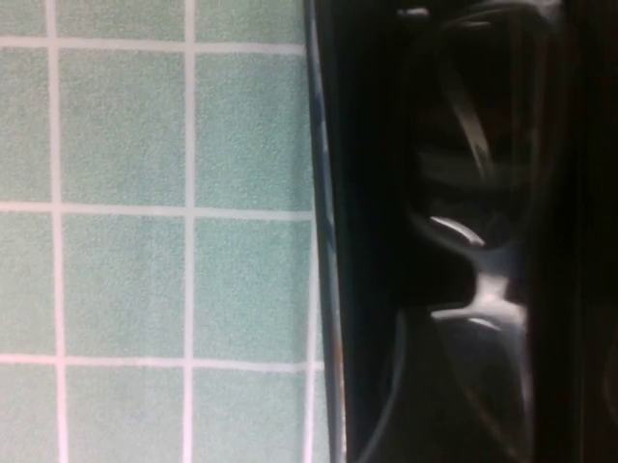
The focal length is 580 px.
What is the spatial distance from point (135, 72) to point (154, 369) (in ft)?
0.303

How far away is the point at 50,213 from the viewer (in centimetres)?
18.1

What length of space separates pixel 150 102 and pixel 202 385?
9.0 centimetres

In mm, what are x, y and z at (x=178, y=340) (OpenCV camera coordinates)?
(-41, 31, 188)

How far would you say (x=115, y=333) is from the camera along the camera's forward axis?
18.7 cm

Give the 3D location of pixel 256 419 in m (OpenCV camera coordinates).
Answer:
(-0.017, 0.057, 0.192)

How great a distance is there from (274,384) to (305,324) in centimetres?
2.3

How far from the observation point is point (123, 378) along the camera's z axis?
18.9 centimetres

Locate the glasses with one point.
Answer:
[483,290]

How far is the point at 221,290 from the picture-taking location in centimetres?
18.5

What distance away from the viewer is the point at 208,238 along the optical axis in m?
0.182

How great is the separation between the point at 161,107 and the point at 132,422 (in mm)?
101

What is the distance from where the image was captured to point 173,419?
0.192 meters

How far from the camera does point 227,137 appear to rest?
17.8 cm

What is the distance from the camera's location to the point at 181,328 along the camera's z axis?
0.187 m
